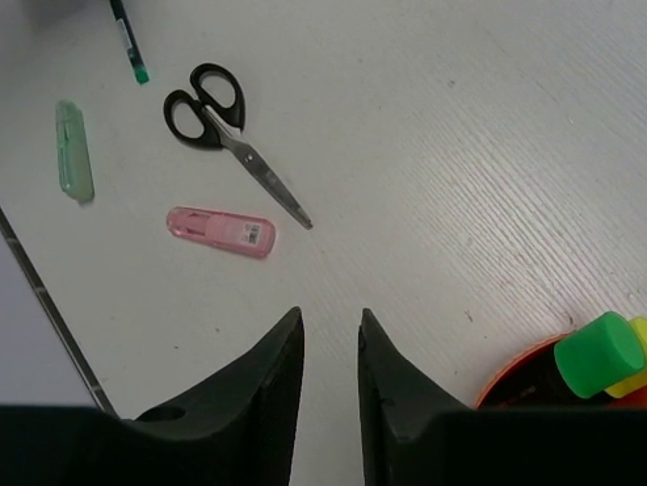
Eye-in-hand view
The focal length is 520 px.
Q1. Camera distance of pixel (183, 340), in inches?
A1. Approx. 15.0 in.

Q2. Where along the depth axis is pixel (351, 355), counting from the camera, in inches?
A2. Approx. 13.5 in.

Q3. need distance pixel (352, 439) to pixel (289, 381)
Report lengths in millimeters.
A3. Approx. 249 mm.

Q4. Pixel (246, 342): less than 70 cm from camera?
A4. Yep.

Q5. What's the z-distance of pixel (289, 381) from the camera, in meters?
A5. Approx. 0.106 m.

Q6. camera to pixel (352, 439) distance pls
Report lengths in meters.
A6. Approx. 0.333 m.

